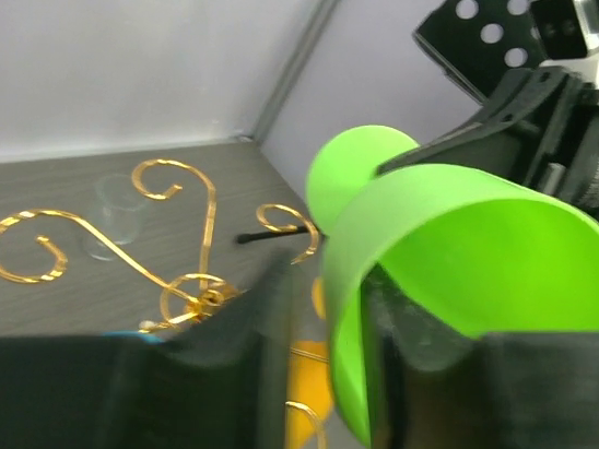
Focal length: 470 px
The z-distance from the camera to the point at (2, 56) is 0.648 m.
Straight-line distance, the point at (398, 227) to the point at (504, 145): 0.178 m.
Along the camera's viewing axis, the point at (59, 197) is 0.743 m out.
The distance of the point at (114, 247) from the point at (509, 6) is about 0.608 m.
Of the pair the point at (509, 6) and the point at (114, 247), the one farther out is the point at (114, 247).
